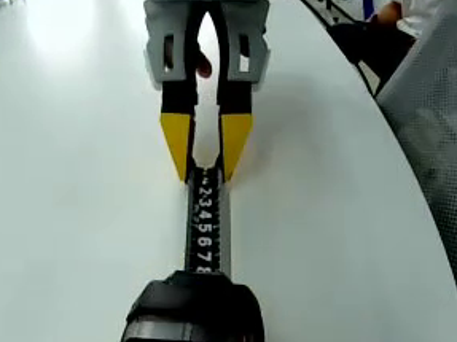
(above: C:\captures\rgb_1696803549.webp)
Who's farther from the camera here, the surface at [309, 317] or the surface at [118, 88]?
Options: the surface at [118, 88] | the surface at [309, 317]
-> the surface at [118, 88]
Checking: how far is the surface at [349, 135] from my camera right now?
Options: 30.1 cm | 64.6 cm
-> 30.1 cm
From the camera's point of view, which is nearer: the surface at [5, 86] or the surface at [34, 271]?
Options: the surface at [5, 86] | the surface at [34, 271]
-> the surface at [34, 271]
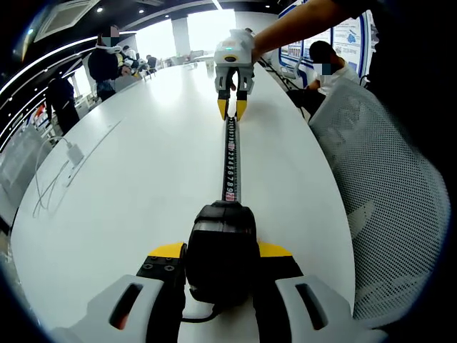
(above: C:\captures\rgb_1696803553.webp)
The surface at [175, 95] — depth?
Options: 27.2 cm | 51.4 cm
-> 51.4 cm
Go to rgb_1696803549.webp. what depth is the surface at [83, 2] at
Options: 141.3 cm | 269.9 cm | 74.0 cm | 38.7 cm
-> 74.0 cm
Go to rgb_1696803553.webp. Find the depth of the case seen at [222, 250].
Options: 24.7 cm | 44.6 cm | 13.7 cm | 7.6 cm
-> 7.6 cm
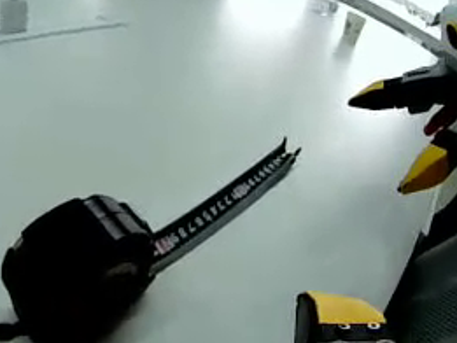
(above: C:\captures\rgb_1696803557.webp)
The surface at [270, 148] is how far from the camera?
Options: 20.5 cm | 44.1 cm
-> 44.1 cm
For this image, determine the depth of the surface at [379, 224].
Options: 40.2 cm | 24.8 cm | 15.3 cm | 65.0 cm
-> 40.2 cm
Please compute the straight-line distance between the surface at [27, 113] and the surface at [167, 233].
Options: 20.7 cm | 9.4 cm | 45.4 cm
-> 20.7 cm
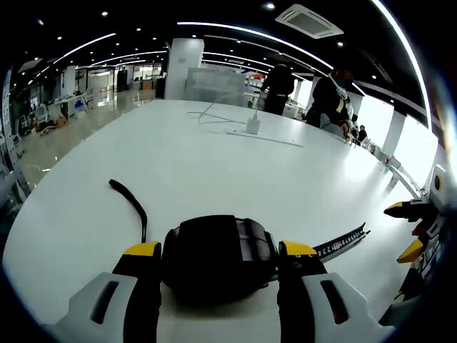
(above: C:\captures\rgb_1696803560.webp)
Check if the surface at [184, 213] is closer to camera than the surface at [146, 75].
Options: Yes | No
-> Yes
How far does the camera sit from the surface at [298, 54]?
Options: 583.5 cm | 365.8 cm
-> 365.8 cm
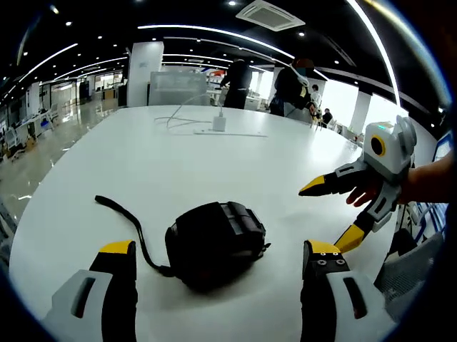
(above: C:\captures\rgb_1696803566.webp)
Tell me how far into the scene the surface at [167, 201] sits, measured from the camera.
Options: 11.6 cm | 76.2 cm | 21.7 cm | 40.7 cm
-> 21.7 cm
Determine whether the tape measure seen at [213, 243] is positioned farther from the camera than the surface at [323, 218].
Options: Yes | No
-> No
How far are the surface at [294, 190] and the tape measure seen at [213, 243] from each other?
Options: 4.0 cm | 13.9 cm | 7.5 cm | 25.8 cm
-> 25.8 cm
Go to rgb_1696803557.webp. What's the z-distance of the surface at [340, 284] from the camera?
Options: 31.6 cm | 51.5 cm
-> 31.6 cm
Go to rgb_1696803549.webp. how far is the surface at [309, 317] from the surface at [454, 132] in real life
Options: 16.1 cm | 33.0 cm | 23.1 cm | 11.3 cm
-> 23.1 cm
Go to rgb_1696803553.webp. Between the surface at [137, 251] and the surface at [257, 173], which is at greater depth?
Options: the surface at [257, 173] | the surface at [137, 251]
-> the surface at [257, 173]
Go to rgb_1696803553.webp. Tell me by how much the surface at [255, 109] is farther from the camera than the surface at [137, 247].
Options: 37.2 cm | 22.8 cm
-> 22.8 cm
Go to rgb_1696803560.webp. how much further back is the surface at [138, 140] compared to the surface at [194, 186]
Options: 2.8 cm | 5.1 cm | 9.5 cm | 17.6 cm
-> 9.5 cm
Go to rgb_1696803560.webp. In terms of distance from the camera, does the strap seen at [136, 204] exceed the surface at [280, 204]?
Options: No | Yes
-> No
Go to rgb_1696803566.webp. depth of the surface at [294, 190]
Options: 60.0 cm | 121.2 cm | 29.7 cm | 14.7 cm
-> 29.7 cm
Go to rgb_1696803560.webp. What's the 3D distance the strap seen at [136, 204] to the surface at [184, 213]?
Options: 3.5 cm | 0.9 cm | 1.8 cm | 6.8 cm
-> 6.8 cm
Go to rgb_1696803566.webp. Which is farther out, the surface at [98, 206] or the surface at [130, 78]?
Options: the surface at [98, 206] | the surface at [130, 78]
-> the surface at [130, 78]
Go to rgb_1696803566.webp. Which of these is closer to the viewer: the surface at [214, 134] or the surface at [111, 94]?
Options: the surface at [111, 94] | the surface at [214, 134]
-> the surface at [214, 134]
